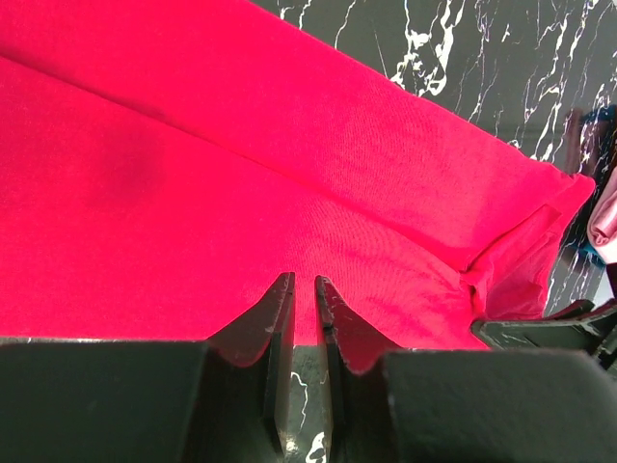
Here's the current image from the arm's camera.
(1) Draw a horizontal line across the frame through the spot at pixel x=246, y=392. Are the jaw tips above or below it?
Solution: Above.
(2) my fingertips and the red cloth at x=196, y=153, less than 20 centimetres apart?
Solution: Yes.
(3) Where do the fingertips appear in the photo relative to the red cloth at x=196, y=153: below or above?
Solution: Below.
